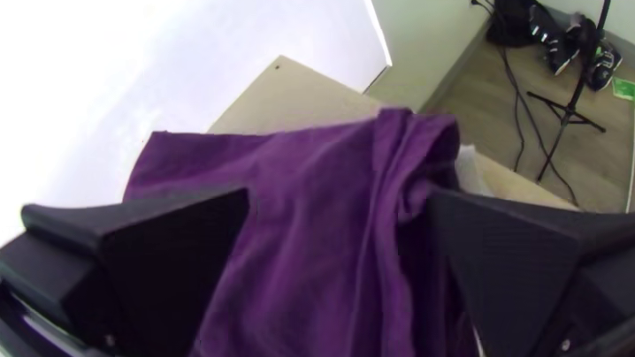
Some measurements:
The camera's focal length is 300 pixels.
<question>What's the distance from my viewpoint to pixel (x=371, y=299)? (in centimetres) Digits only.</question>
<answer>18.0</answer>
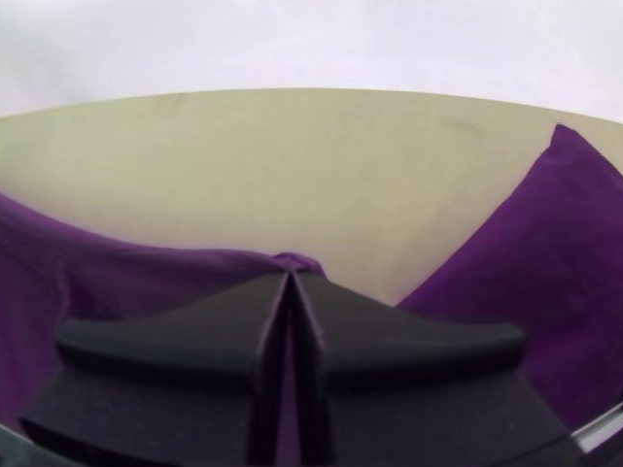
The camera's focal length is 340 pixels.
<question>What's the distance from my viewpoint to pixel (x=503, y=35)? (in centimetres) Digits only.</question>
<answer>29.6</answer>
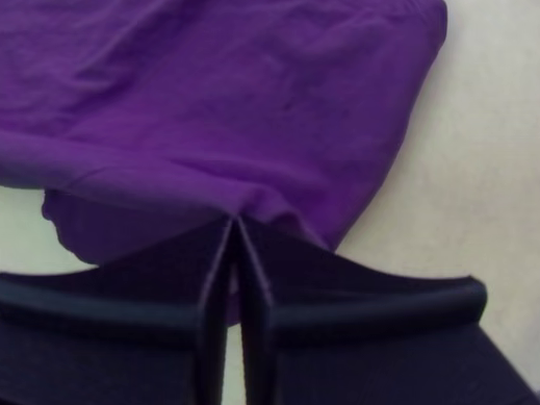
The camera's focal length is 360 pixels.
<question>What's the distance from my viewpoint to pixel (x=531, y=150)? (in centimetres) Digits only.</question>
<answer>16.4</answer>
